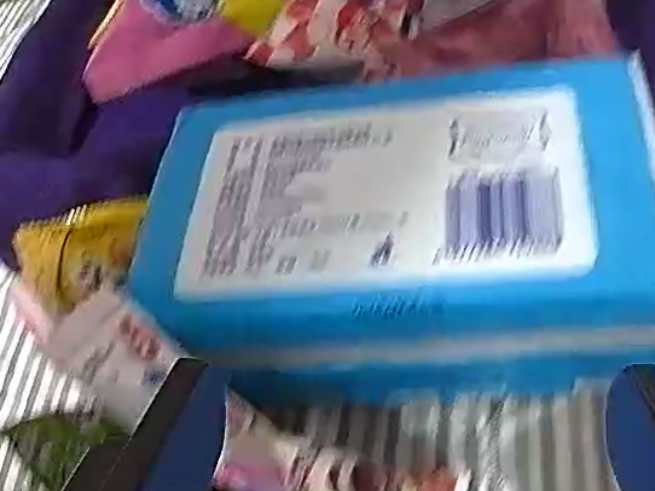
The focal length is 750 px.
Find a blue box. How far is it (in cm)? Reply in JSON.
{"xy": [482, 230], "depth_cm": 19.2}
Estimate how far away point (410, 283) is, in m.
0.187
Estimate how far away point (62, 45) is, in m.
0.347
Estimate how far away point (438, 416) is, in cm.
22.1
